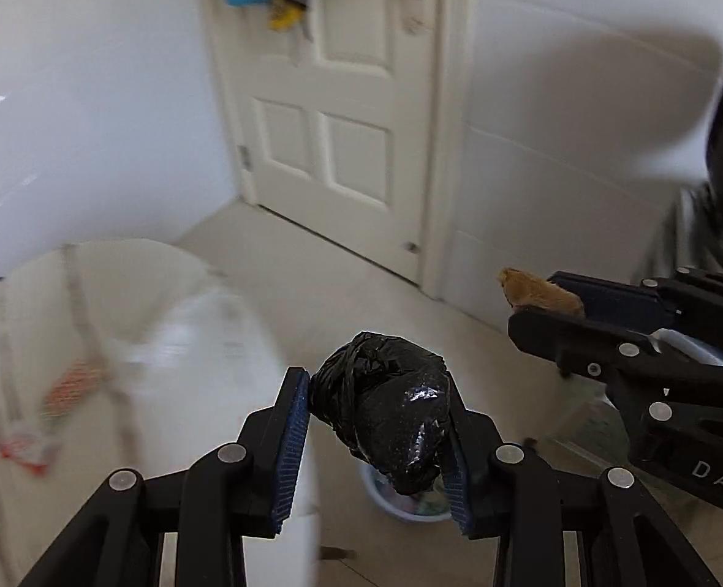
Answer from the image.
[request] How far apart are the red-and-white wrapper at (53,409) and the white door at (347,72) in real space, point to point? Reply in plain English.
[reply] The real-world distance between the red-and-white wrapper at (53,409) and the white door at (347,72) is approximately 37.7 in.
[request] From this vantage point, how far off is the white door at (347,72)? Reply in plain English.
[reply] The distance from the camera to the white door at (347,72) is 35.1 in.
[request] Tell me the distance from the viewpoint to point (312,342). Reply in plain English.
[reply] In camera coordinates, point (312,342) has a depth of 45.0 in.
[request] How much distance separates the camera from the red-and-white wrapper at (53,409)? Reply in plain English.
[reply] The distance from the camera to the red-and-white wrapper at (53,409) is 9.9 in.
